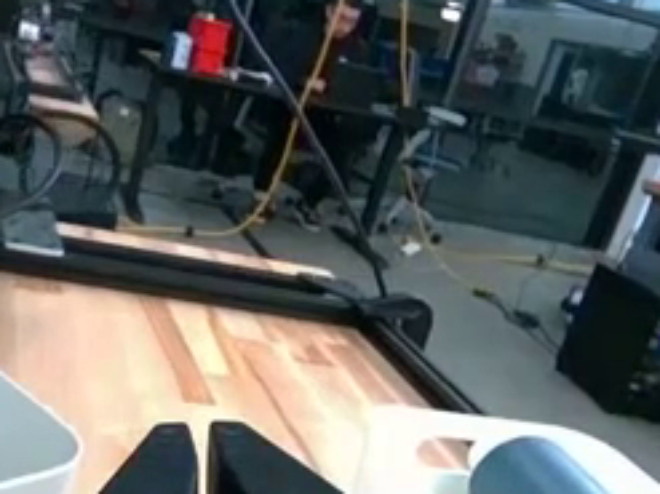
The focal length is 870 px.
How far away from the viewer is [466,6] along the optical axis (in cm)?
400.6

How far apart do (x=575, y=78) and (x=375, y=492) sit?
4.140 meters

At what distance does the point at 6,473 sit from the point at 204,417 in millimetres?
205

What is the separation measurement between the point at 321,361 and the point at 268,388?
0.319 ft

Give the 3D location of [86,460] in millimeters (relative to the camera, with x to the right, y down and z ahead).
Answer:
(-131, 116, 451)

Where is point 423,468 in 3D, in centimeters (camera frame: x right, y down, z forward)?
(4.4, 10.9, 43.5)

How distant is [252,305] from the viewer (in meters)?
0.792

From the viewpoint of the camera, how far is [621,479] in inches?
17.42

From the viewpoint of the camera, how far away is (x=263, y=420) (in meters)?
0.573

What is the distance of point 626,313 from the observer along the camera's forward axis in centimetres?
311.6

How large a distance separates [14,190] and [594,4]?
13.619 ft

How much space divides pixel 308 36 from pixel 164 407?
11.096 ft

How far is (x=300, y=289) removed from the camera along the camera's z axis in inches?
33.16

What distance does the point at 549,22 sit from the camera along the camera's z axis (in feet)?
13.965

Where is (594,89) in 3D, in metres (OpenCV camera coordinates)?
(1.156, -0.700, 4.364)

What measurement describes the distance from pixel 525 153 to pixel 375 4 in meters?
1.023

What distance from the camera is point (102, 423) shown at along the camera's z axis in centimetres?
49.9

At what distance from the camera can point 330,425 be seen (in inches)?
23.55
